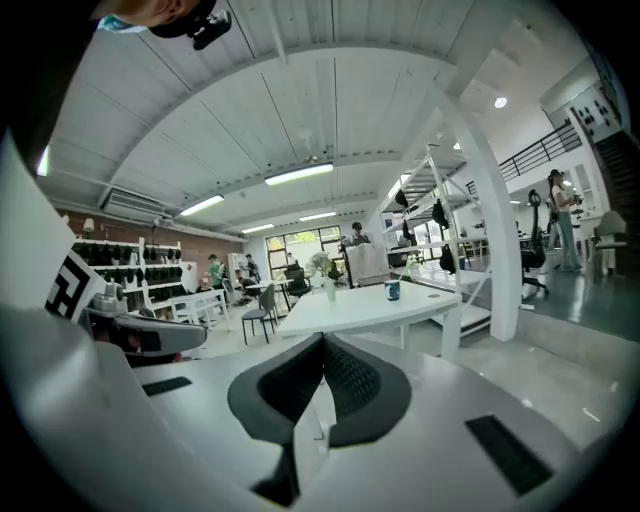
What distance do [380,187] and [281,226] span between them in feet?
12.739

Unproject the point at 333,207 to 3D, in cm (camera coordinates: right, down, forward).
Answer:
(40.8, -183.1, 550.7)

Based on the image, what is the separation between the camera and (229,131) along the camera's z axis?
5.725 ft

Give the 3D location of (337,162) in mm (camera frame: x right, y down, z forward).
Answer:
(327, -2065, 3012)

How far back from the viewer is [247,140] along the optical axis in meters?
2.060

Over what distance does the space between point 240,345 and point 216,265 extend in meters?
3.591

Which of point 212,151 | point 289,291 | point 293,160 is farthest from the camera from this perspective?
point 289,291

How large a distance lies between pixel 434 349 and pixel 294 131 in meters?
3.707

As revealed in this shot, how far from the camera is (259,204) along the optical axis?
4.779m

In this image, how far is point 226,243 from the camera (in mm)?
6155

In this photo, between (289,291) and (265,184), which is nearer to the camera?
(265,184)

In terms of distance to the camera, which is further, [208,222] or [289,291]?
[208,222]

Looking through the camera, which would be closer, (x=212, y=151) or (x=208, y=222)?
(x=212, y=151)

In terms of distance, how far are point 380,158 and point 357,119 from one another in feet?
3.875

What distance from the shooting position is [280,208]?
5.451 metres

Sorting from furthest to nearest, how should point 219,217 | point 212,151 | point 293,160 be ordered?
point 219,217, point 293,160, point 212,151

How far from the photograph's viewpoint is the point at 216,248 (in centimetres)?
574.0

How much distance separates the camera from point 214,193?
335.7 centimetres

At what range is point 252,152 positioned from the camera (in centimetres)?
238.8

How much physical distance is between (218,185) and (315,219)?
11.545 ft

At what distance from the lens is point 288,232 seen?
567.6cm

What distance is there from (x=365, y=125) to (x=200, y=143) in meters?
2.837

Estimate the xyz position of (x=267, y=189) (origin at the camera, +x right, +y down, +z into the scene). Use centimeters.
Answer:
(-154.9, -188.4, 392.6)
